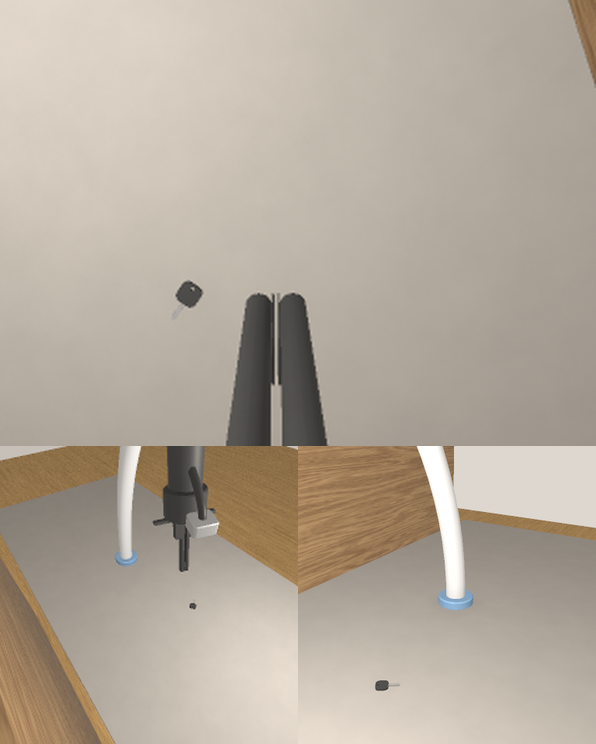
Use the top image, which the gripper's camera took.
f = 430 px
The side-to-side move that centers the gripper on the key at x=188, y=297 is 9 centimetres left.
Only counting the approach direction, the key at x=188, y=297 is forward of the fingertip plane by 27 centimetres.
